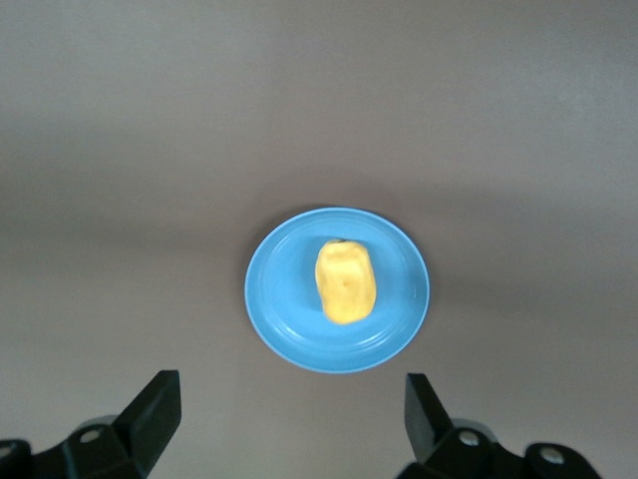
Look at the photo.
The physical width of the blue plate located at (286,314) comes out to 0.197 m.
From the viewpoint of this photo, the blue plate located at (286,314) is 0.442 m away.
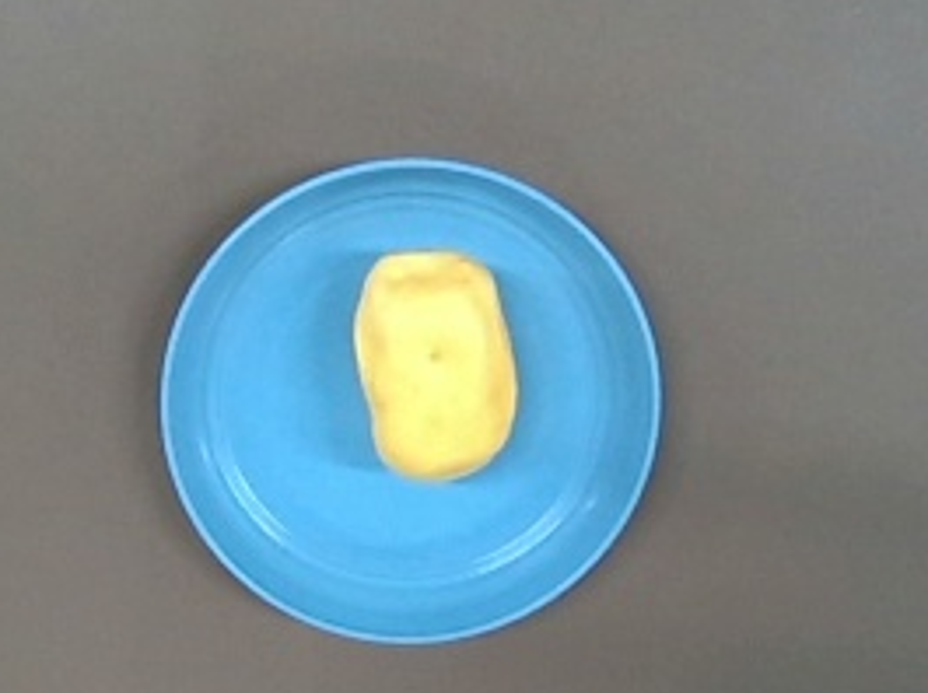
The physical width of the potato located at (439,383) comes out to 0.056 m.
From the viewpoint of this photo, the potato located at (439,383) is 0.503 m away.
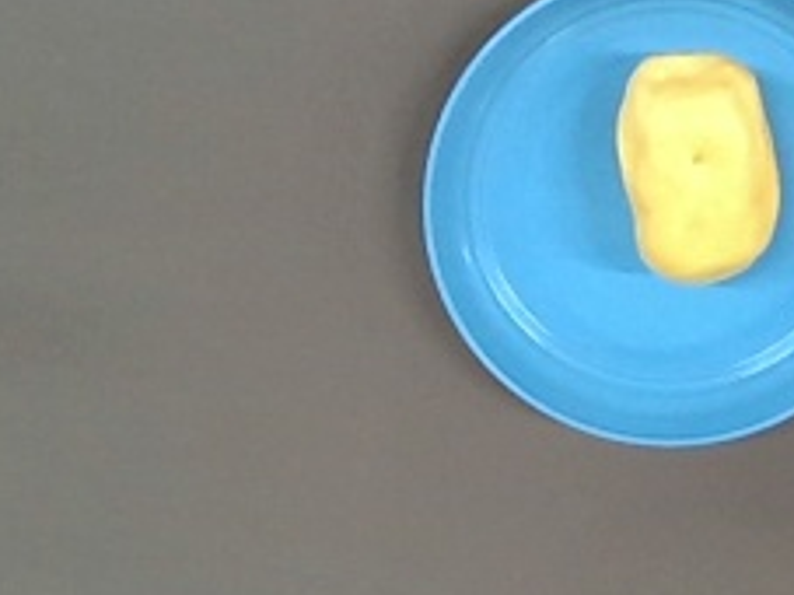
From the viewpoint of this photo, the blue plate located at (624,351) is 0.570 m away.
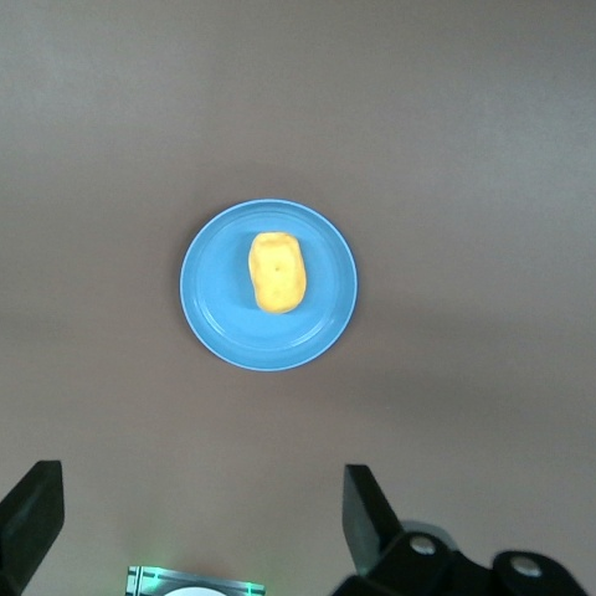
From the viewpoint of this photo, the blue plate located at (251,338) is 0.571 m away.
